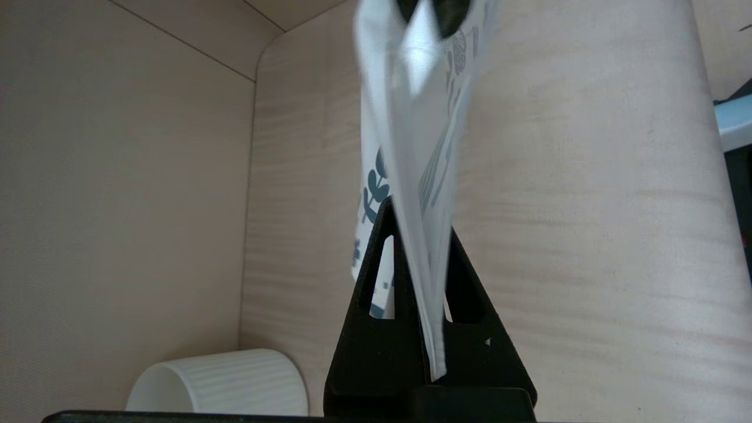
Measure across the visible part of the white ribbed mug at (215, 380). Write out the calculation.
Actual span ≈ 11.7 cm
Endpoints: (139, 378), (303, 383)
Span in the image = √((303 − 139)² + (383 − 378)²) = 164 px
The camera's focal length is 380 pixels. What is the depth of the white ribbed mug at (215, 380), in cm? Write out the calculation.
Distance = focal length × actual span ÷ span in the image = 380 × 11.7 ÷ 164 = 27.1 cm
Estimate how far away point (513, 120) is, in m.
0.254
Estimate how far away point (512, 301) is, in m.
0.234
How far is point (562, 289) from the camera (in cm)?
22.0
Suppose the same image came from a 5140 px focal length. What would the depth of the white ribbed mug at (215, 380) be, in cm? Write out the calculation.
Distance = focal length × actual span ÷ span in the image = 5140 × 11.7 ÷ 164 = 366.7 cm
